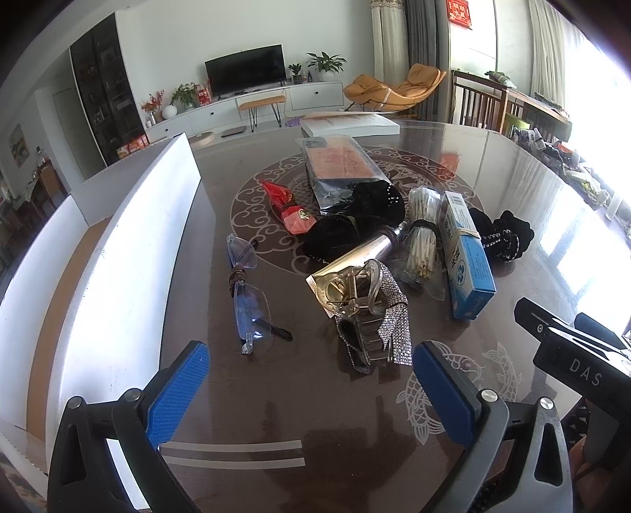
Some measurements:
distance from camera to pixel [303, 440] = 5 inches.
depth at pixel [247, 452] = 5 inches.
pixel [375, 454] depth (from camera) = 5 inches.
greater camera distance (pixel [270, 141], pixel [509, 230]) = Pixel [270, 141].
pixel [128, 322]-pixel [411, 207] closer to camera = Pixel [128, 322].
